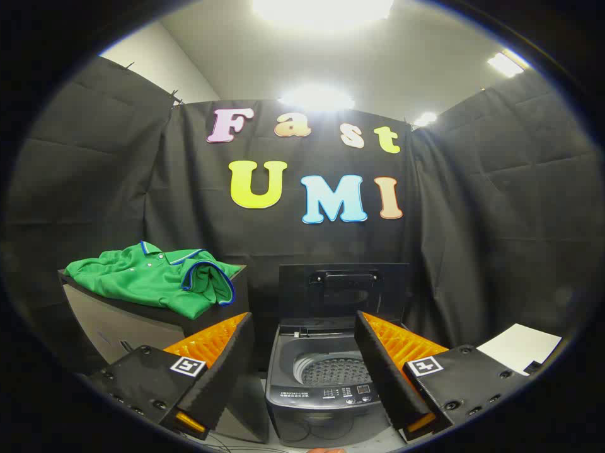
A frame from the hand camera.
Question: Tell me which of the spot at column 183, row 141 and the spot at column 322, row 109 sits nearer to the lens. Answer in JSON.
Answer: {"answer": "spot at column 183, row 141"}

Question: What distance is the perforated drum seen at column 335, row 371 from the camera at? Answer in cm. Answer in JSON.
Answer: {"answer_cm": 42.0}

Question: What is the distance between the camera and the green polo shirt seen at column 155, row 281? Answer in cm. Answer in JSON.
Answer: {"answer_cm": 26.8}

